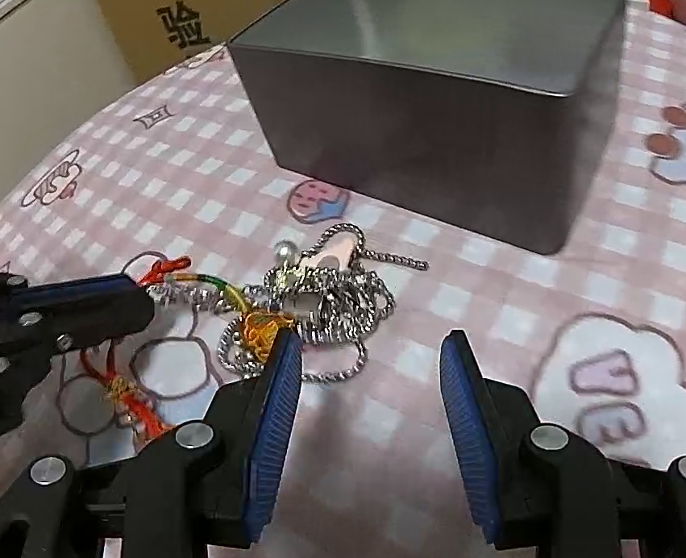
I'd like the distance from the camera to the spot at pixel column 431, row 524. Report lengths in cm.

12.5 cm.

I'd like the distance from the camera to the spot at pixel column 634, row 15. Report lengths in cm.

24.3 cm.

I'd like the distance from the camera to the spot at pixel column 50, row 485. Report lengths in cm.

6.6 cm.

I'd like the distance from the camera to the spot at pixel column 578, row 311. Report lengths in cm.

15.1 cm.

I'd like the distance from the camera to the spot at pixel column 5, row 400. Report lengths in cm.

11.0 cm.

